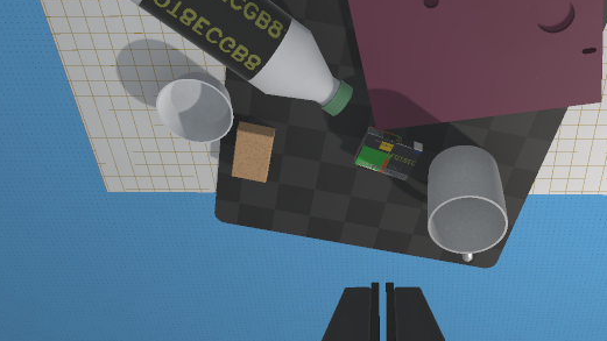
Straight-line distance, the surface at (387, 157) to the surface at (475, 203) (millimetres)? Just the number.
106

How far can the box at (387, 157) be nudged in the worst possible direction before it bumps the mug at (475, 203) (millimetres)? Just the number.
17

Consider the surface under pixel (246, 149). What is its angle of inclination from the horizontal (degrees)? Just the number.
0

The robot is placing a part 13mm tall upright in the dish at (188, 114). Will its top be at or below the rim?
yes

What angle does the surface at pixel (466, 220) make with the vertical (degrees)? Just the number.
1

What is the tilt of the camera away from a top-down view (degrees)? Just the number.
39

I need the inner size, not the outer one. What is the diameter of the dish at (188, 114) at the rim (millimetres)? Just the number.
67

